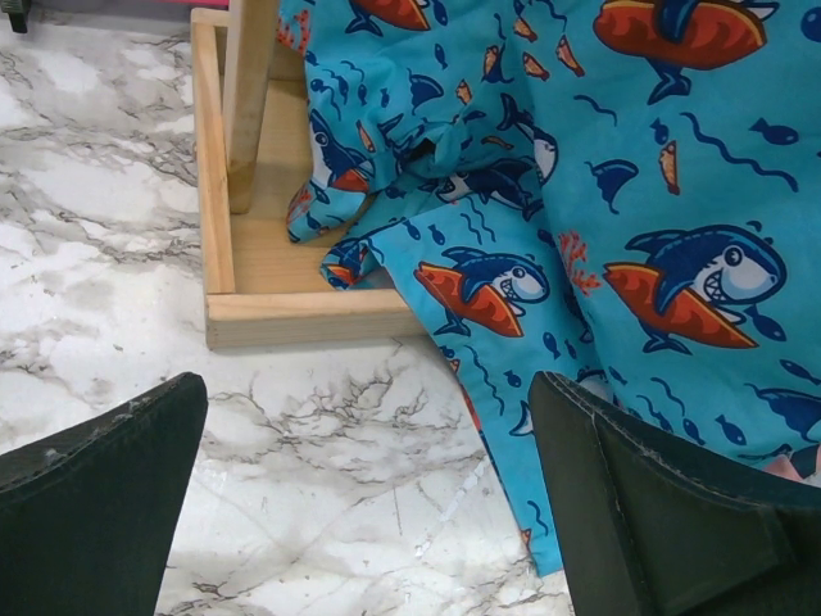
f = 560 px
how much further forward from the gripper tips to the blue cartoon shorts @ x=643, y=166
Report lengths in inches. A rough figure will do. Write numbers in words.

Six inches

what's the side-to-side gap from the fingers to the blue cartoon shorts
Report lengths in inches. A rough figure will do. Write numbers in words.

Right by five inches

